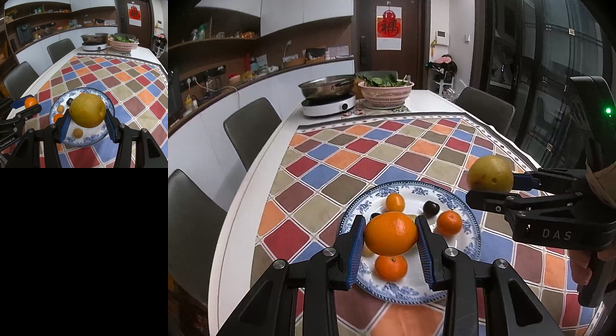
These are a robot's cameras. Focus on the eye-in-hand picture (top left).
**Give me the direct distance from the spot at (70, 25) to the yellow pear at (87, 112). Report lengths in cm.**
About 235.9 cm.

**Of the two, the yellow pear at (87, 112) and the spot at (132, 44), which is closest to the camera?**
The yellow pear at (87, 112).

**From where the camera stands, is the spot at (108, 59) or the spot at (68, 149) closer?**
The spot at (68, 149).

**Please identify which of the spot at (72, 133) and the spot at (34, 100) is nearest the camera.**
The spot at (34, 100).

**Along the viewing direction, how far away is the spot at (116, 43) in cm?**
About 51.4 cm.

